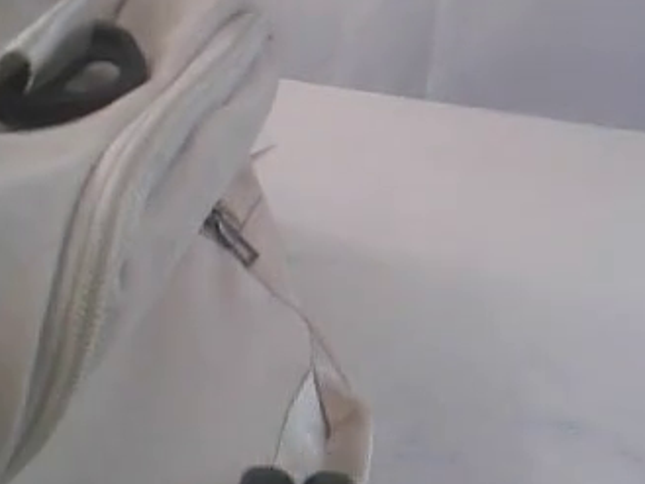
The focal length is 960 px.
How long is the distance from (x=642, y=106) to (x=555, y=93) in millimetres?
69

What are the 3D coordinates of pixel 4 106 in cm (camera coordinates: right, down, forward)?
(-7.6, -3.2, 23.1)

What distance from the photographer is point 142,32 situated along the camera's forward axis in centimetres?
27.7

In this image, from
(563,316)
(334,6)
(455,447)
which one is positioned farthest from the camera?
(334,6)

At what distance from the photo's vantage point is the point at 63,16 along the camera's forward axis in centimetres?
24.4

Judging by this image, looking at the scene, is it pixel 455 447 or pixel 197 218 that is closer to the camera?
pixel 197 218

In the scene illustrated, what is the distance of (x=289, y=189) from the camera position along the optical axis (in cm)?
58.0

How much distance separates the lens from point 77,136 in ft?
0.686

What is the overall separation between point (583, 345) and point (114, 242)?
1.095ft

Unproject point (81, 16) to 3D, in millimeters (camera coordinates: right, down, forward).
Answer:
(-62, -58, 253)

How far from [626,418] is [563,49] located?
430 mm

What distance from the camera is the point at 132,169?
0.197 m

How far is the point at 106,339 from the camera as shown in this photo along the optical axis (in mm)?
183

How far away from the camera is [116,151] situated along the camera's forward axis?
0.201 meters

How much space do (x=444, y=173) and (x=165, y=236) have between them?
1.426 ft

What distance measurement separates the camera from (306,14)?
0.803 m

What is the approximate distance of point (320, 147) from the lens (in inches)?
24.88

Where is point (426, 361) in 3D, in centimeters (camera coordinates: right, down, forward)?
(4.8, 5.5, 44.6)

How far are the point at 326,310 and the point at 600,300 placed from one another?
14.6cm

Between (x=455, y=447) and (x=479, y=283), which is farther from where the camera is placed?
(x=479, y=283)

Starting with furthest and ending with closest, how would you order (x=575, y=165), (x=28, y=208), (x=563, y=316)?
1. (x=575, y=165)
2. (x=563, y=316)
3. (x=28, y=208)

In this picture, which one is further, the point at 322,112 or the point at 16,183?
the point at 322,112

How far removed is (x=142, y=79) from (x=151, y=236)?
2.49 inches
